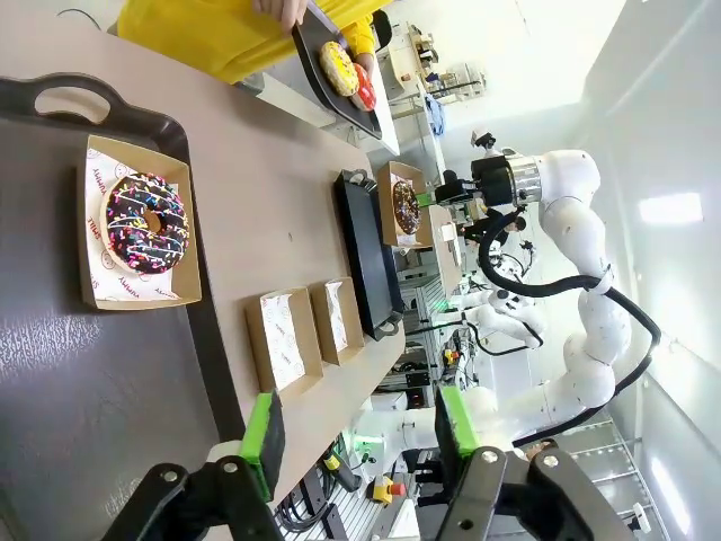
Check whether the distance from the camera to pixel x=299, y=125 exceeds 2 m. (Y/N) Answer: N
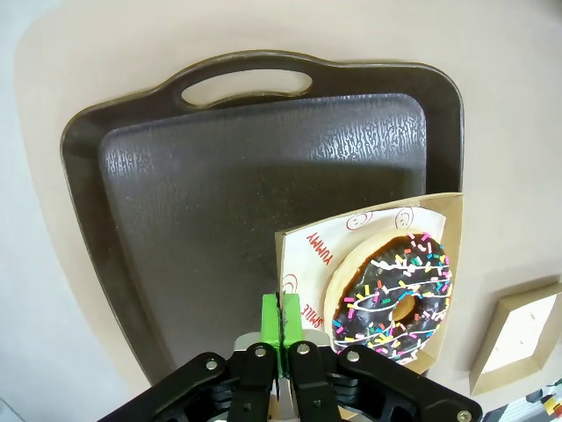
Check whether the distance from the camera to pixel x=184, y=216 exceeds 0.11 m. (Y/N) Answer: Y
